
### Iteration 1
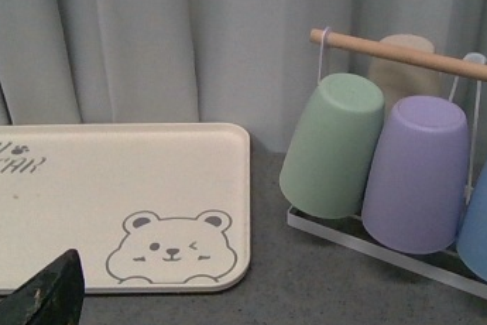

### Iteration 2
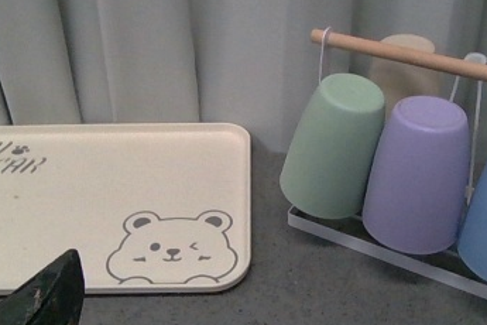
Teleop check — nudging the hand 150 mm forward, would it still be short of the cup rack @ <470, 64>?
yep

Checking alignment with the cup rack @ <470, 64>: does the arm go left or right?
right


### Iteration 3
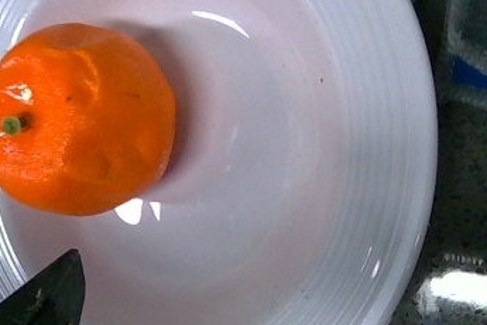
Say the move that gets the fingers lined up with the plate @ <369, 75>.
right 26 mm and up 1 mm

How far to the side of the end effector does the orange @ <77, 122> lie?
left 68 mm

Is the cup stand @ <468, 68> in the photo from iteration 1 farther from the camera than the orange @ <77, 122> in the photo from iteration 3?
yep

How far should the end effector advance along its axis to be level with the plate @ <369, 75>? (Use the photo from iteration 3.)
~82 mm

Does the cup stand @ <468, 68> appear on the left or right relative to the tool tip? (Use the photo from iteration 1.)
right

